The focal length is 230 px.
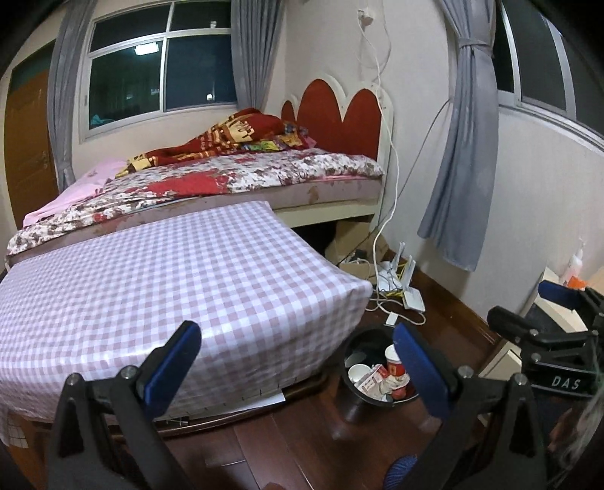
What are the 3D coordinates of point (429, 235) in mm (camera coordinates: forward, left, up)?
(826, -546, 92)

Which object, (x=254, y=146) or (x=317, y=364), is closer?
(x=317, y=364)

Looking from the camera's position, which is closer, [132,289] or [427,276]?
[132,289]

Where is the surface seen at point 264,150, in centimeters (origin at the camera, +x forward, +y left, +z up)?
(145.2, 21.7, 73.4)

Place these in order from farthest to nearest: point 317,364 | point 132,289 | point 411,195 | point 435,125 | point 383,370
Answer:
point 411,195 → point 435,125 → point 383,370 → point 317,364 → point 132,289

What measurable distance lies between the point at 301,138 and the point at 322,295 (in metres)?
1.514

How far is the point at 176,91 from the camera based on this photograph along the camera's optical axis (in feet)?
4.949

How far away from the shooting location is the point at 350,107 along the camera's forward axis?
1136 millimetres

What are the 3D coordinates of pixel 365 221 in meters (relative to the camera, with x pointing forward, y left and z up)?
(1.234, -0.387, 0.201)

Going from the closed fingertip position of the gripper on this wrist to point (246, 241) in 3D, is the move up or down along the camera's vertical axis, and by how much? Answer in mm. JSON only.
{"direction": "up", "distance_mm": 74}

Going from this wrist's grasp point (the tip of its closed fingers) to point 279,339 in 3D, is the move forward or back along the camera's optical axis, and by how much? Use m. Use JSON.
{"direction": "forward", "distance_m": 0.223}

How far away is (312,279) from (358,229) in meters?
0.885

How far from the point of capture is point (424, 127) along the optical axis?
2.704 feet

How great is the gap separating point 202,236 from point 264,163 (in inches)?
25.92

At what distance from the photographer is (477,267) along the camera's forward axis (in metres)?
0.759

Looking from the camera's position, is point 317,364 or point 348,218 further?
point 348,218

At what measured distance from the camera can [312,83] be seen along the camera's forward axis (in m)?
1.376

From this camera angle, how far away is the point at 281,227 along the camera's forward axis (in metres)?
0.593

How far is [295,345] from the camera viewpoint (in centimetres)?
38.9

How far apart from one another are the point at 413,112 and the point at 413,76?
20.0 cm

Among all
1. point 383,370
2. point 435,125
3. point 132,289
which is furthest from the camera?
point 435,125

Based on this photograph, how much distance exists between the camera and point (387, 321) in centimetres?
79.9

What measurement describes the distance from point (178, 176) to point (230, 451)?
1030 millimetres

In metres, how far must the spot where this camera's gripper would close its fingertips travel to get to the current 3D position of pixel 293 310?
0.230

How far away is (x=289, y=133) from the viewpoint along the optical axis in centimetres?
151.8

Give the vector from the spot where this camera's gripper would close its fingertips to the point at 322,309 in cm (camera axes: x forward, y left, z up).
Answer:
(24.7, -4.5, -5.2)

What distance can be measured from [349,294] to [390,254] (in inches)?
37.79
